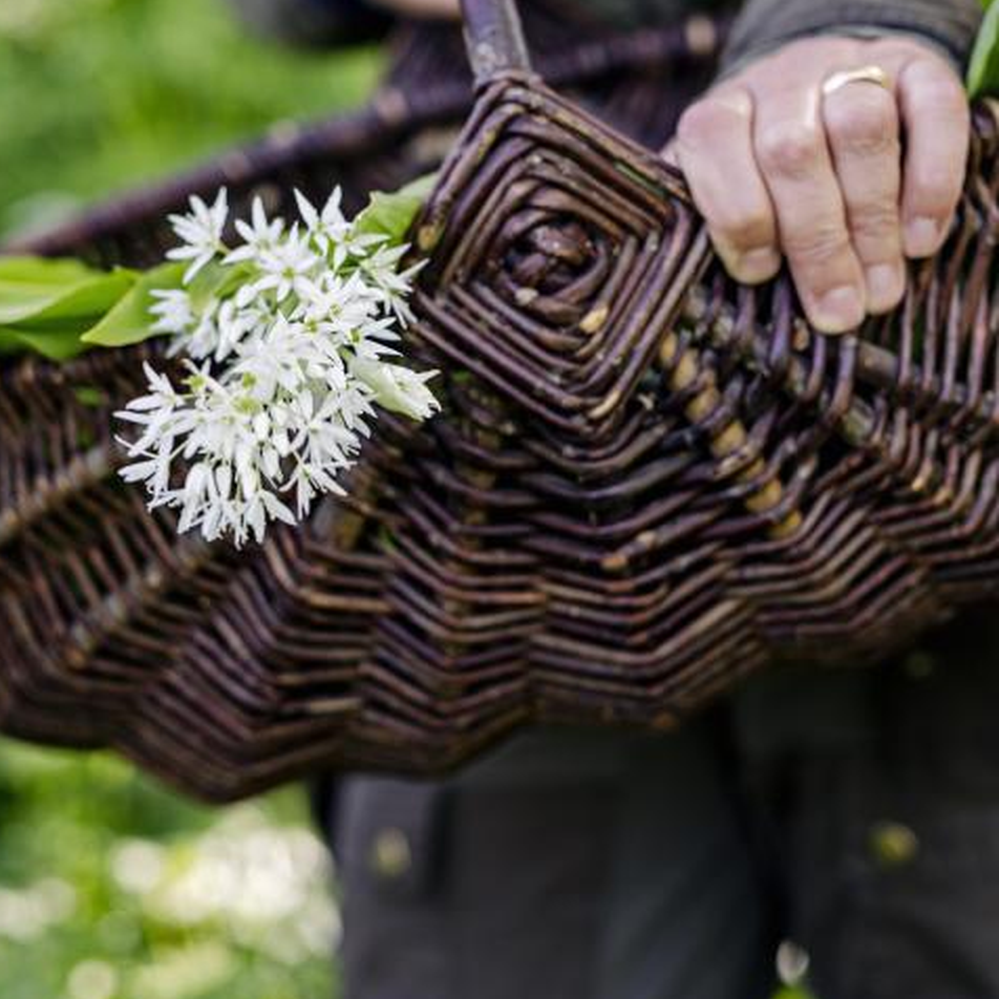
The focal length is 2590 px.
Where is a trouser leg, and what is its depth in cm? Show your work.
Location: (557, 901)
Edge pixels: (347, 914), (762, 888)
Span in the image = √((762 − 347)² + (914 − 888)²) = 416 px
Real span ≈ 19.6 cm
Depth = focal length × real span / span in the image = 2590 × 19.6 / 416 = 122.0 cm
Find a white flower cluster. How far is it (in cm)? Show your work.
Location: (271, 368)
Edge pixels: (200, 532), (338, 196)
Span in the image = √((338 − 200)² + (532 − 196)²) = 363 px
Real span ≈ 10.8 cm
Depth = focal length × real span / span in the image = 2590 × 10.8 / 363 = 77.1 cm
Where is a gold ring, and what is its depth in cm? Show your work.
Location: (857, 78)
Edge pixels: (821, 84), (888, 76)
Span in the image = √((888 − 821)² + (84 − 76)²) = 67 px
Real span ≈ 2.1 cm
Depth = focal length × real span / span in the image = 2590 × 2.1 / 67 = 81.2 cm
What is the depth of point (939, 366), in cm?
84.1
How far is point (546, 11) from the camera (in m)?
1.29
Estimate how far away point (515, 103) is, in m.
0.79
